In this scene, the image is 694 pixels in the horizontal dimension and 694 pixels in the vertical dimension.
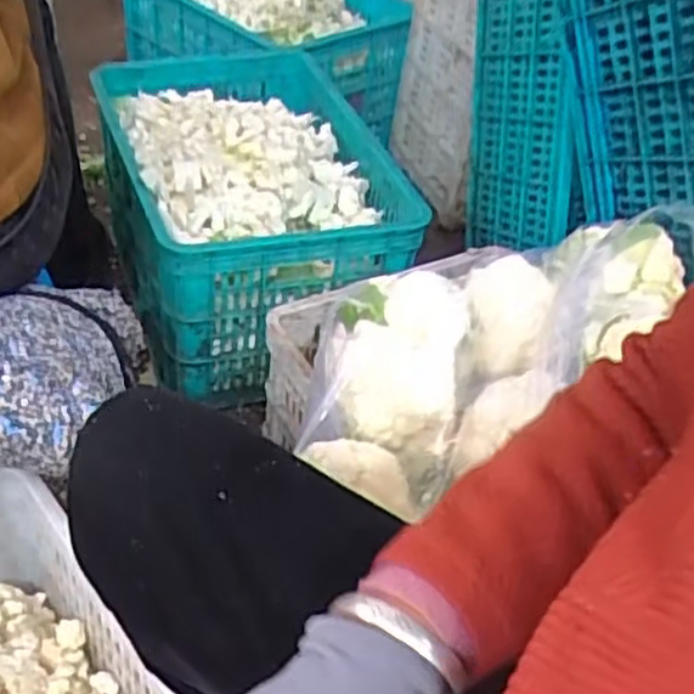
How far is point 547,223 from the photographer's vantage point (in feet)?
4.05

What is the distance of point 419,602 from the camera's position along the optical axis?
1.083ft

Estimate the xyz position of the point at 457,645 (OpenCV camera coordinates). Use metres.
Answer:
(0.042, 0.114, 0.328)

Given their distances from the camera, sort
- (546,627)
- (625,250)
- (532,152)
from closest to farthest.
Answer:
(546,627), (625,250), (532,152)

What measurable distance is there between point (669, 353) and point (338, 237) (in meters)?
0.74

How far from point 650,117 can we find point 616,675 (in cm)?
87.1

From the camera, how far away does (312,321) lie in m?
0.99

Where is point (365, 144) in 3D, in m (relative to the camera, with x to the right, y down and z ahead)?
(0.021, -0.281, 1.297)

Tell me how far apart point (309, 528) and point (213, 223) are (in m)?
0.72

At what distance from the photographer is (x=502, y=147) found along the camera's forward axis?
1329mm

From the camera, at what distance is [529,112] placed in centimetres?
126.1

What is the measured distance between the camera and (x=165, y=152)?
121.1cm

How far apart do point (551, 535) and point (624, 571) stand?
4.47 inches

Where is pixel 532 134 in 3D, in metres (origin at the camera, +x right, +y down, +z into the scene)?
(0.242, -0.277, 1.251)

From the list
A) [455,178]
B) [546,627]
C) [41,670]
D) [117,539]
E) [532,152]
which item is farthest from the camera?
[455,178]

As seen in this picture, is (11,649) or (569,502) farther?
(11,649)

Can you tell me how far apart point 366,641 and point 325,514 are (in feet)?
0.55

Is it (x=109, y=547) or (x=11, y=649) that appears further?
(x=11, y=649)

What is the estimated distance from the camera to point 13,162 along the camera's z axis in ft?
2.37

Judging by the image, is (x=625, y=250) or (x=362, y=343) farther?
(x=625, y=250)

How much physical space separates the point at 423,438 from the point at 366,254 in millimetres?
392

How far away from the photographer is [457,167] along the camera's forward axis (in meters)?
1.57

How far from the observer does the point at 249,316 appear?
3.708ft
